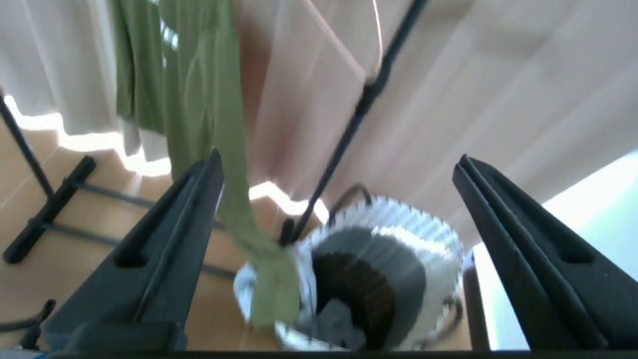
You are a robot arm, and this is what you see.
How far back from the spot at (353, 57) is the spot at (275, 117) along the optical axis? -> 19.0 centimeters
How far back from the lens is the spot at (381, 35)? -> 70.3 centimeters
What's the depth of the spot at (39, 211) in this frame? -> 93.7 centimeters
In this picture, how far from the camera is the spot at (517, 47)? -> 67.5 centimeters
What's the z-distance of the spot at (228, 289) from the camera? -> 101.0 centimeters
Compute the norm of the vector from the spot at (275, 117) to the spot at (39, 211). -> 74.8 centimeters
